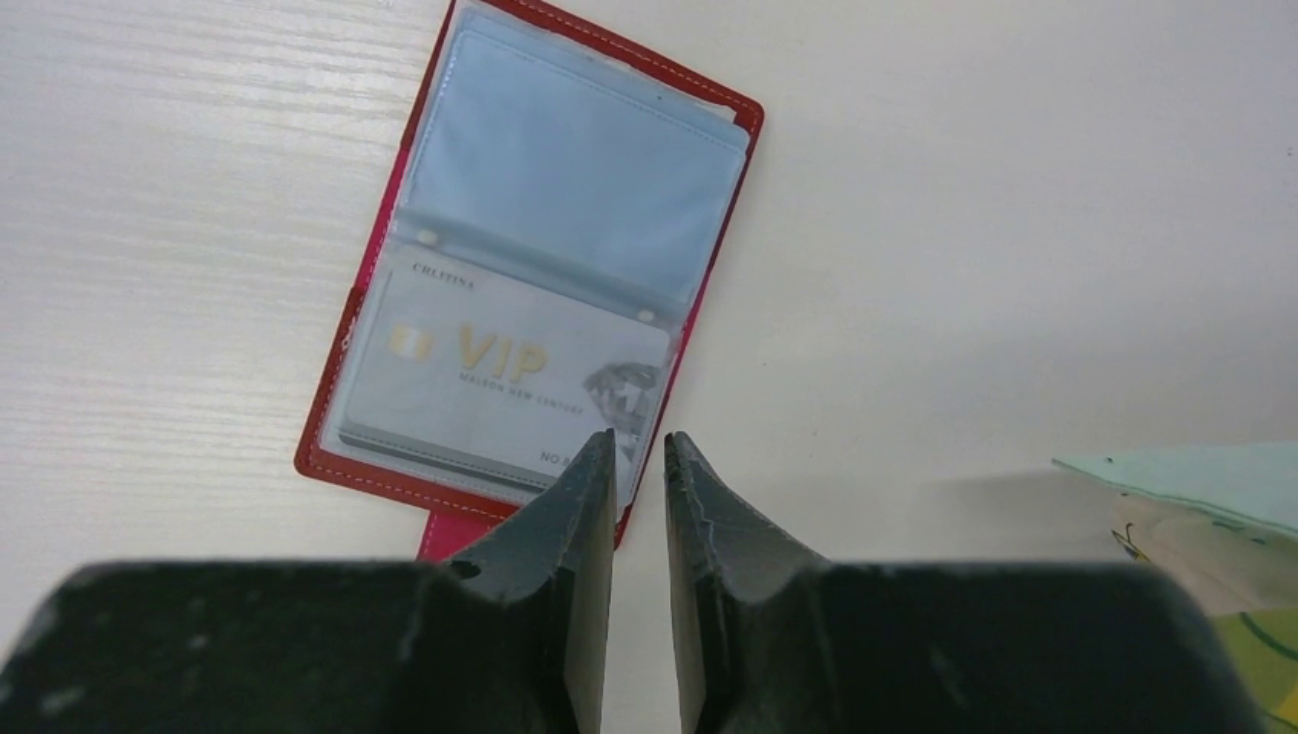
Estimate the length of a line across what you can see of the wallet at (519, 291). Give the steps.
True size ≈ 10.2 cm
Opposite edges: (369, 240), (684, 348)
Size in the image = √((684 − 369)² + (348 − 240)²) = 333 px
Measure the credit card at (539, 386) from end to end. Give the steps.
True size ≈ 9.1 cm
Opposite edges: (357, 339), (652, 416)
Size in the image = √((652 − 357)² + (416 − 339)²) = 305 px
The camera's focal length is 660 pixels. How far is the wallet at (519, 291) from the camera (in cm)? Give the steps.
Distance = focal length × true size / size in the image = 660 × 10.2 / 333 = 20.2 cm
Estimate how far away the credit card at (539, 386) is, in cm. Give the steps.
Distance = focal length × true size / size in the image = 660 × 9.1 / 305 = 19.7 cm
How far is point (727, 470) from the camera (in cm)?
23.2
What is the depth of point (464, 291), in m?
0.195
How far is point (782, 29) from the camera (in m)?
0.224
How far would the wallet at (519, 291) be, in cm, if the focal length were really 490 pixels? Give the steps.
Distance = focal length × true size / size in the image = 490 × 10.2 / 333 = 15.0 cm
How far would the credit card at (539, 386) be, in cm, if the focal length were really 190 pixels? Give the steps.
Distance = focal length × true size / size in the image = 190 × 9.1 / 305 = 5.7 cm
